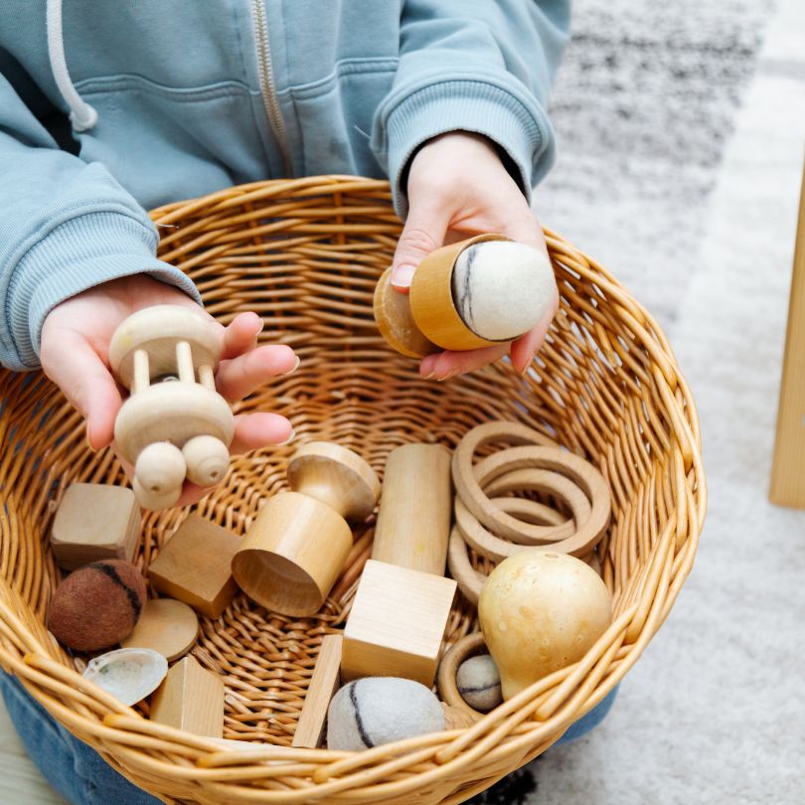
<question>Can the hand, opened 20 cm, get around the stacked wooden ring at x=522, y=514? Yes or no?</question>
<answer>Yes</answer>
<question>Measure longest side of the ribbed cuff at x=80, y=271. Reply in plain English.</question>
<answer>The estimated length of the ribbed cuff at x=80, y=271 is 8 cm.</answer>
<question>The wooden ring at x=543, y=462: how long? Reply in plain English.</question>
<answer>The longest visible dimension of the wooden ring at x=543, y=462 is 8 cm.</answer>
<question>How far back from the lens is the ribbed cuff at x=80, y=271? Reply in plain English.</question>
<answer>The camera depth at the ribbed cuff at x=80, y=271 is 64 cm.</answer>
<question>Distance between the wooden ring at x=543, y=462 and the stacked wooden ring at x=522, y=514 please
Reply in plain English.</question>
<answer>A straight line from the wooden ring at x=543, y=462 to the stacked wooden ring at x=522, y=514 would be 3 cm long.</answer>
